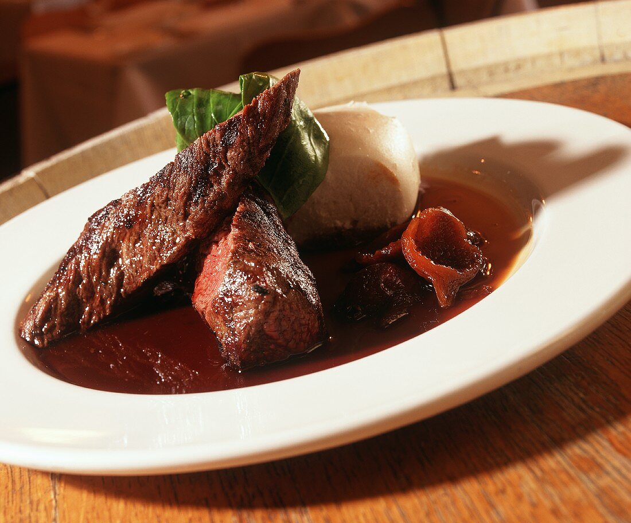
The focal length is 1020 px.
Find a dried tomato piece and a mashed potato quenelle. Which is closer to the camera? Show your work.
Dried tomato piece: pixel (440, 252), depth ≈ 34.5 cm
Mashed potato quenelle: pixel (359, 178), depth ≈ 39.7 cm
Comparison: 34.5 < 39.7
Answer: dried tomato piece
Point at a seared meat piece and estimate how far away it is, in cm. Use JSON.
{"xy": [158, 219], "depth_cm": 34.2}
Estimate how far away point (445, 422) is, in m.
0.270
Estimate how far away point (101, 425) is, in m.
0.276
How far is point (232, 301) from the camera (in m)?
0.314
